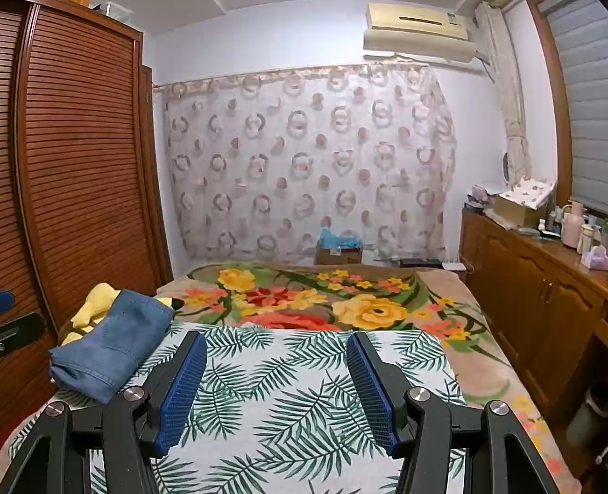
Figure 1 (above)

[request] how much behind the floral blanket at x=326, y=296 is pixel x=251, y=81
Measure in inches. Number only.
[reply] 24.0
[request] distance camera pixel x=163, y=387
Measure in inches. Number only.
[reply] 3.1
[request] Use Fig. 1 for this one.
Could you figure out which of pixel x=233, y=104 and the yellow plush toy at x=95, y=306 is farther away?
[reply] pixel x=233, y=104
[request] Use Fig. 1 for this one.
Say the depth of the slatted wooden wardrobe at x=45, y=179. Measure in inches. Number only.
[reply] 24.7
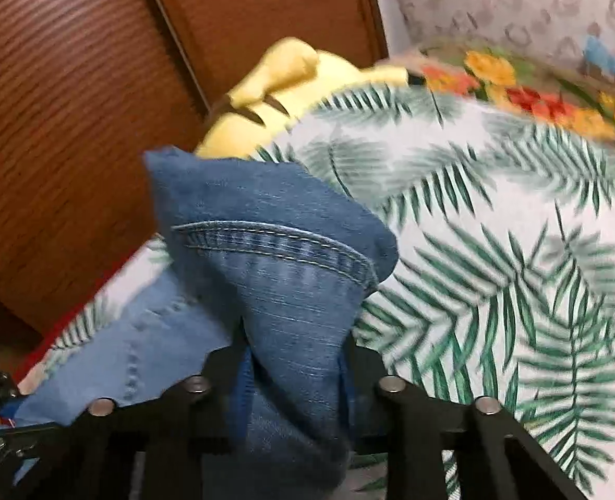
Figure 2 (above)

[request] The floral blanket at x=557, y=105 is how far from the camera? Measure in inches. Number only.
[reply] 25.3
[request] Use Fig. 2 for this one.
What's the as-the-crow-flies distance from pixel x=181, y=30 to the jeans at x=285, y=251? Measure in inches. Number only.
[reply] 25.9
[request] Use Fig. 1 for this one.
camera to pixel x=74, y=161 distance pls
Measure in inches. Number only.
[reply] 29.4
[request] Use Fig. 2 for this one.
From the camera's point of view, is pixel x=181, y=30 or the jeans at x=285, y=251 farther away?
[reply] pixel x=181, y=30
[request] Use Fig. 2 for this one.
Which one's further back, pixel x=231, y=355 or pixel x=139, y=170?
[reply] pixel x=139, y=170
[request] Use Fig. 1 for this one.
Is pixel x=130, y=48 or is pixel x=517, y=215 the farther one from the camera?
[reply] pixel x=517, y=215
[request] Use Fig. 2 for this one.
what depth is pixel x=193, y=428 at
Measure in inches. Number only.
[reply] 2.5
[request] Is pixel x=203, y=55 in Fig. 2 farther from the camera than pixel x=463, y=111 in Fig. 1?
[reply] No
